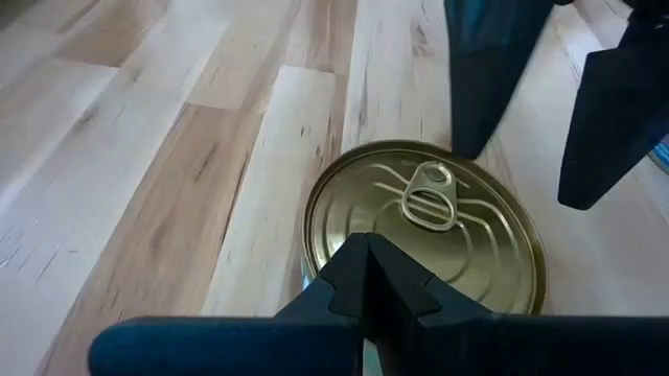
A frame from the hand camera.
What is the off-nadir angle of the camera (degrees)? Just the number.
37

